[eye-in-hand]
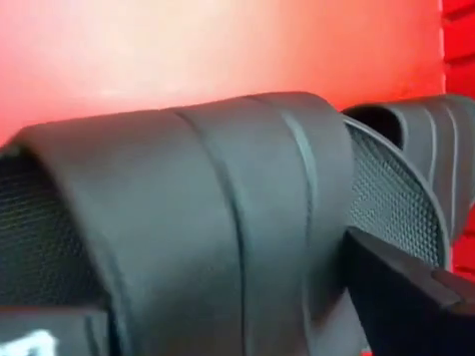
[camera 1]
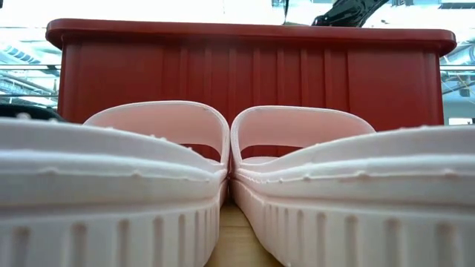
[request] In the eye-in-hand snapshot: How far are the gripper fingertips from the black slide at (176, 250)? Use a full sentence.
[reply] From the fingertips, the distance to the black slide at (176, 250) comes to 4.9 cm.
